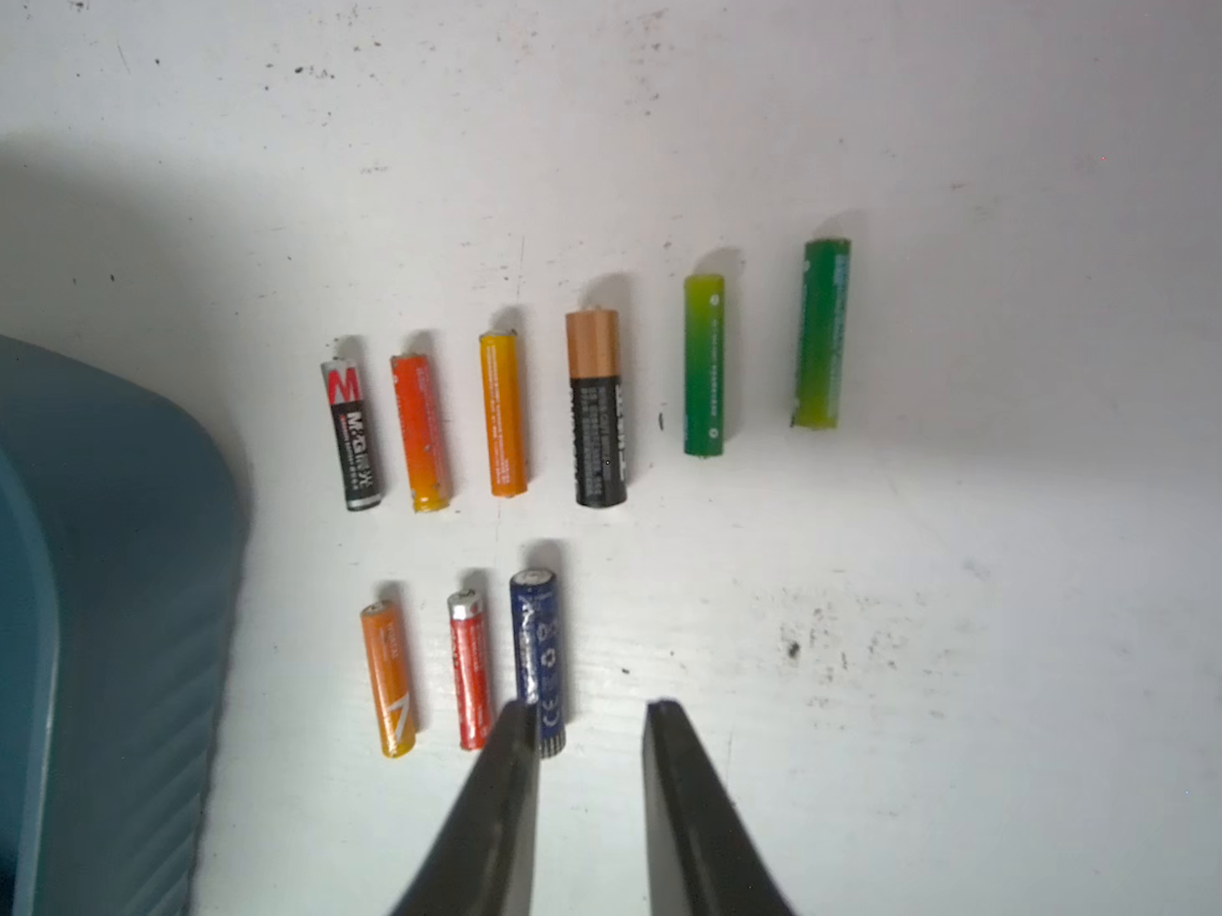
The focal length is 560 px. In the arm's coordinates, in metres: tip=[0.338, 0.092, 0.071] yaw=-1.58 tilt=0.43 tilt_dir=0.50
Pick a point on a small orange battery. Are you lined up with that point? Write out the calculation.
Small orange battery: pixel (383, 621)
Spot straight below the gripper: (627, 583)
Error right in the picture ≈ -0.073 m
Error up in the picture ≈ -0.016 m
Picture right, in the arm's axes = (cos(yaw), sin(yaw)) = (cos(-1.58), sin(-1.58)) = (-0.009, -1.000)
Picture up, in the arm's axes = (-sin(yaw), cos(yaw)) = (1.000, -0.009)
Move = error right × picture right + error up × picture up = -0.073 × (-0.009, -1.000) + (-0.016) × (1.000, -0.009) = (-0.015, 0.073) m
Target = tip + move = (0.338, 0.092) + (-0.015, 0.073) = (0.323, 0.165) m
Distance to move = √((-0.015)² + 0.073²) = 0.075 m
Lined up (within 0.02 m)? 0.075 ≥ 0.02, so no
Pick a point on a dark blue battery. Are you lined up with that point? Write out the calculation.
Dark blue battery: pixel (533, 587)
Spot straight below the gripper: (627, 583)
Error right in the picture ≈ -0.024 m
Error up in the picture ≈ 0.000 m
Picture right, in the arm's axes = (cos(yaw), sin(yaw)) = (cos(-1.58), sin(-1.58)) = (-0.009, -1.000)
Picture up, in the arm's axes = (-sin(yaw), cos(yaw)) = (1.000, -0.009)
Move = error right × picture right + error up × picture up = -0.024 × (-0.009, -1.000) + 0.000 × (1.000, -0.009) = (0.000, 0.024) m
Target = tip + move = (0.338, 0.092) + (0.000, 0.024) = (0.338, 0.116) m
Distance to move = √(0.000² + 0.024²) = 0.024 m
Lined up (within 0.02 m)? 0.024 ≥ 0.02, so no
